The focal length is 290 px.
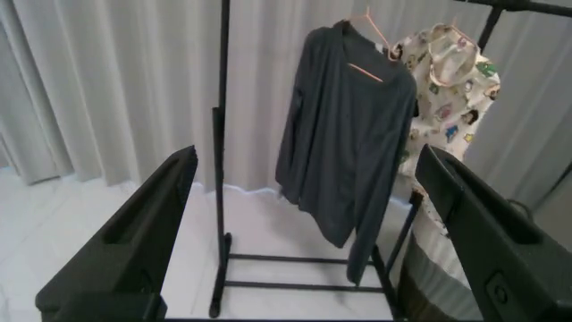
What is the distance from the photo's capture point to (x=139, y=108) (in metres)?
1.443

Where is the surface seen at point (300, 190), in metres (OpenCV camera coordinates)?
(0.062, 0.104, 1.092)

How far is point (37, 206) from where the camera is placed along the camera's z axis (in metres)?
1.433

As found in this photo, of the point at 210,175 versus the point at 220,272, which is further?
the point at 210,175

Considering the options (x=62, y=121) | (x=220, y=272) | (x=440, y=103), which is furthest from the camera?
(x=62, y=121)

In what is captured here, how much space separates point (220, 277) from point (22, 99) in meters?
1.279

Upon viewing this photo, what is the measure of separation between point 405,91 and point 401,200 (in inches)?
48.17

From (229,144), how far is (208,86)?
0.333 meters

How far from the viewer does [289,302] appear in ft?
3.819

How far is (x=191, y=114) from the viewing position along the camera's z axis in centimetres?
150.4

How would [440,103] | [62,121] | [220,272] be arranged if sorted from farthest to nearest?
[62,121] > [220,272] > [440,103]

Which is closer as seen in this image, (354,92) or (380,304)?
(354,92)

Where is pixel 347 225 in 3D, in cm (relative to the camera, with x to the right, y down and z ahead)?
(21.7, 21.6, 100.1)

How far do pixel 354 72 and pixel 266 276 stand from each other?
0.912 m

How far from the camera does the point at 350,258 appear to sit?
988mm

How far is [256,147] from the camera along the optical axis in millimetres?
1600

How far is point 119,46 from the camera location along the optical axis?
1273mm

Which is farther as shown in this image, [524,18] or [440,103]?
[524,18]

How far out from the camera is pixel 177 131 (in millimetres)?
1530

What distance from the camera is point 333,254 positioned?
1.399 m

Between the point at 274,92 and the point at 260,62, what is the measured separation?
0.532 ft

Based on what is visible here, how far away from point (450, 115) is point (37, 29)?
1603 millimetres

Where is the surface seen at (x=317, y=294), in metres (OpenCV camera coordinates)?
(0.140, 0.548, 1.207)
